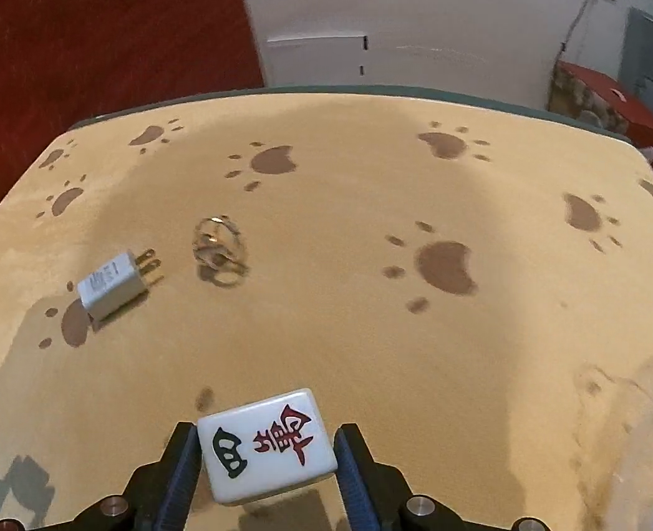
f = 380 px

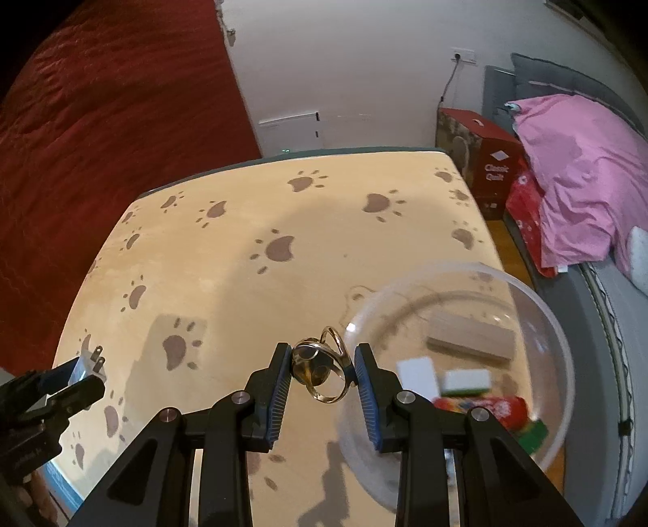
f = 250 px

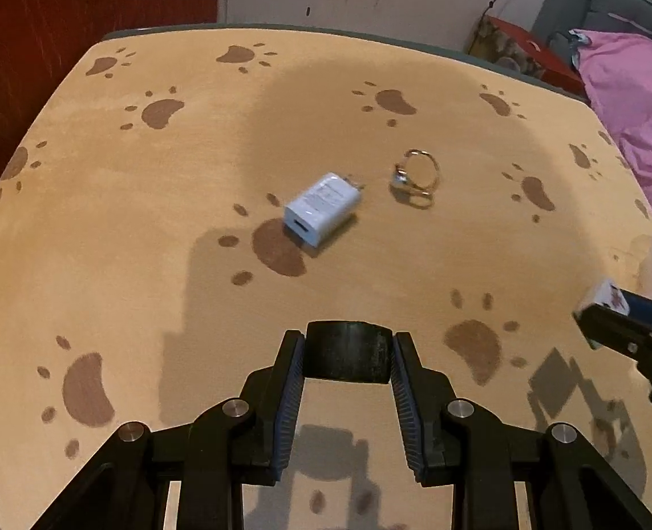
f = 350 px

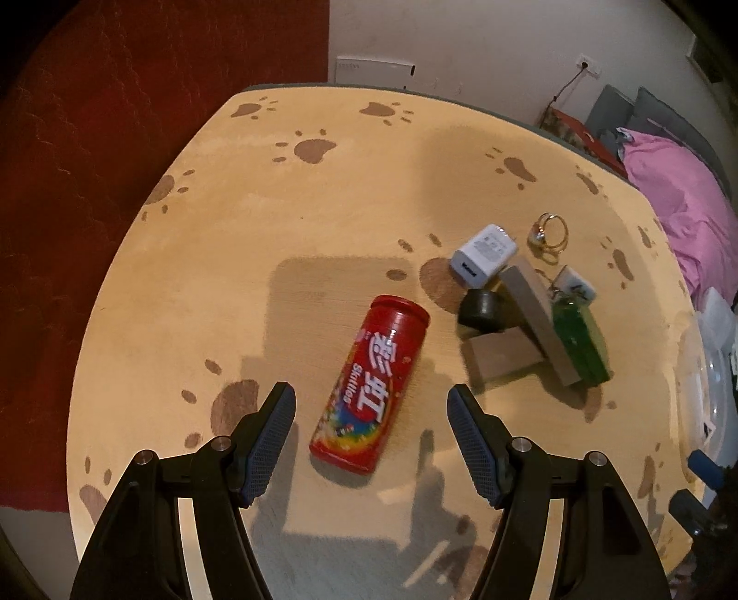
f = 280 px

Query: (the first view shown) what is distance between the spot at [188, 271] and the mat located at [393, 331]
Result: around 13.7 cm
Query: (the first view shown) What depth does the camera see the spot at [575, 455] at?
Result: around 15.1 cm
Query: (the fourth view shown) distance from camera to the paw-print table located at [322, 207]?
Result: around 20.3 cm
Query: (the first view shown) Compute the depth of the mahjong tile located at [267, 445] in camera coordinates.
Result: around 10.4 cm
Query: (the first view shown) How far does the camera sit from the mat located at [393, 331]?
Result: around 20.5 cm
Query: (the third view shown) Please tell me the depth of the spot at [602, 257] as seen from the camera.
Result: around 27.0 cm
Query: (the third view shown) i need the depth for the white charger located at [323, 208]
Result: around 21.7 cm
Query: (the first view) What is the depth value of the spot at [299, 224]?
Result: around 26.2 cm
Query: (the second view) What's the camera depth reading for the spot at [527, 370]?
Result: around 17.5 cm
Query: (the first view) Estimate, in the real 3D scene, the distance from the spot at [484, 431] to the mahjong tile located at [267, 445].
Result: around 11.8 cm
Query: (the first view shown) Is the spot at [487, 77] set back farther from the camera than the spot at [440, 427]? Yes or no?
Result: yes
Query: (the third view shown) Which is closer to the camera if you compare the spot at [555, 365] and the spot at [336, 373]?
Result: the spot at [336, 373]
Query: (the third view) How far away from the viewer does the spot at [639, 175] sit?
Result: around 84.4 cm
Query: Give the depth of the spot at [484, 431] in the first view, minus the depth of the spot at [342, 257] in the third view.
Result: -6.1 cm
